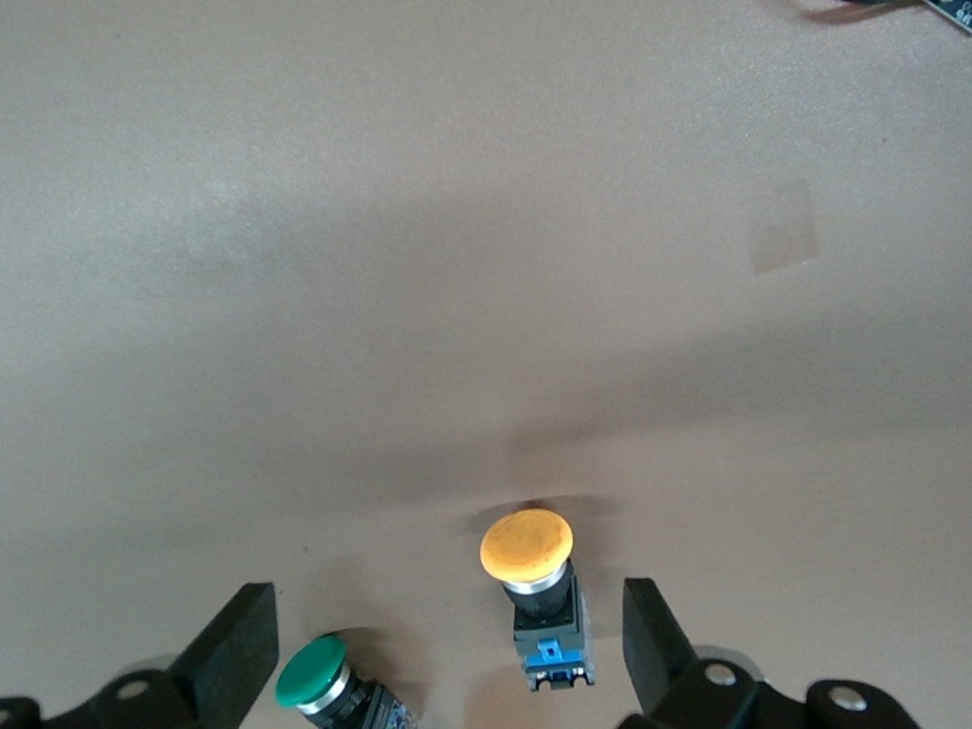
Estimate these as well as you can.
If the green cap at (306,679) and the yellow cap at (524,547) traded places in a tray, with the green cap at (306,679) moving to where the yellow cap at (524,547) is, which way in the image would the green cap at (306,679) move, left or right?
right
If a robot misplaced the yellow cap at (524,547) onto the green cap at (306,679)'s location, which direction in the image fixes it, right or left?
right
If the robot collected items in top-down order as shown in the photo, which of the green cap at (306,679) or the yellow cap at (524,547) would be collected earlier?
the yellow cap
